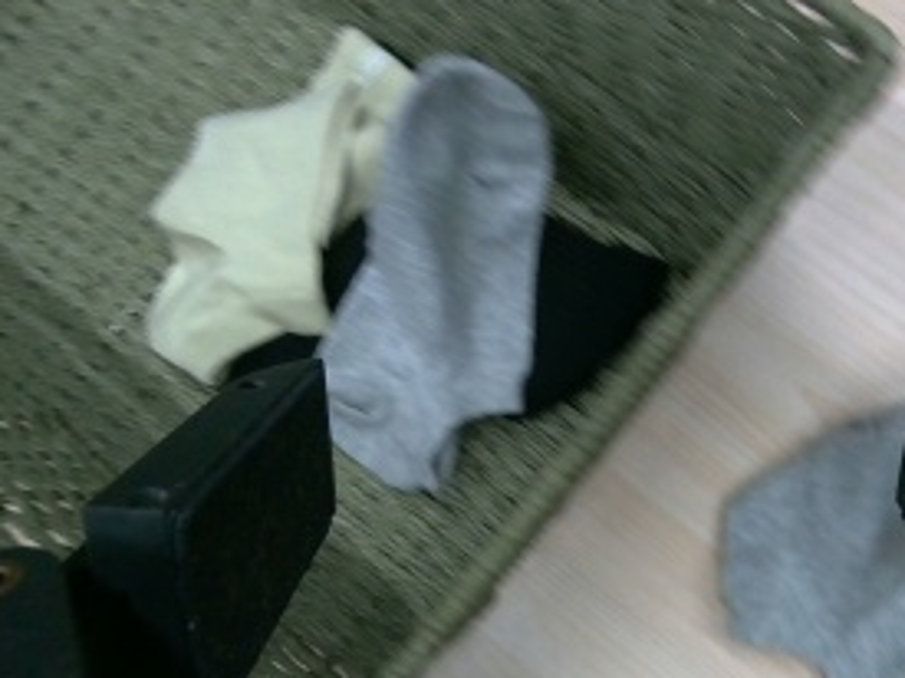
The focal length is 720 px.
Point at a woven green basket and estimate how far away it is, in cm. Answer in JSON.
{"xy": [51, 64], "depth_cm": 31.3}
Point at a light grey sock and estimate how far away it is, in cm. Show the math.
Position in the image: (426, 343)
Opposite edges: (387, 483), (514, 85)
Apparent size = √((514 − 387)² + (483 − 85)²) = 418 px
True size ≈ 14.9 cm
Depth = focal length × true size ÷ apparent size = 720 × 14.9 ÷ 418 = 25.7 cm
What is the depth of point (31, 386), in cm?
30.1
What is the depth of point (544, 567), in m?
0.277
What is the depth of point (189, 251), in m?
0.282
